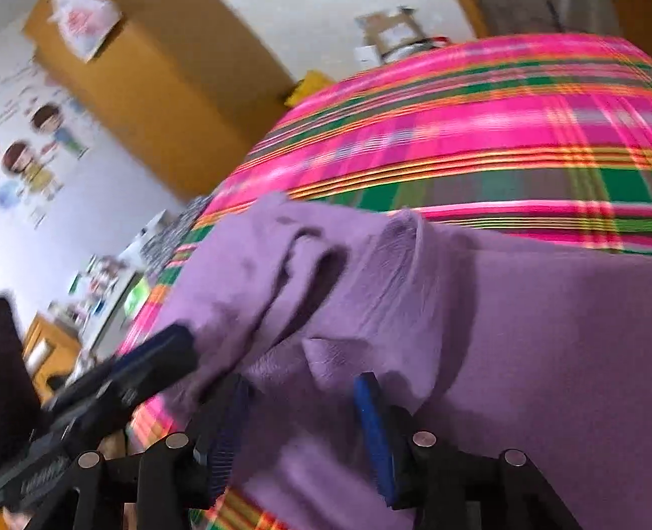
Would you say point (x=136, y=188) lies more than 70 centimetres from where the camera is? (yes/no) yes
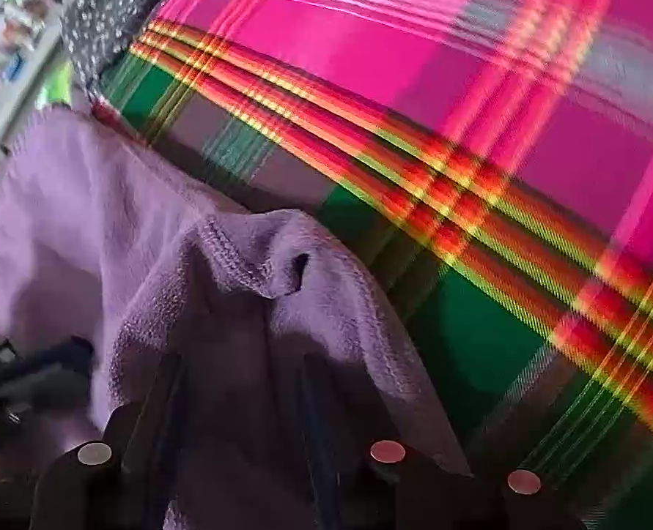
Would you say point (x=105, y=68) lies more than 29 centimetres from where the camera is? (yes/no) yes
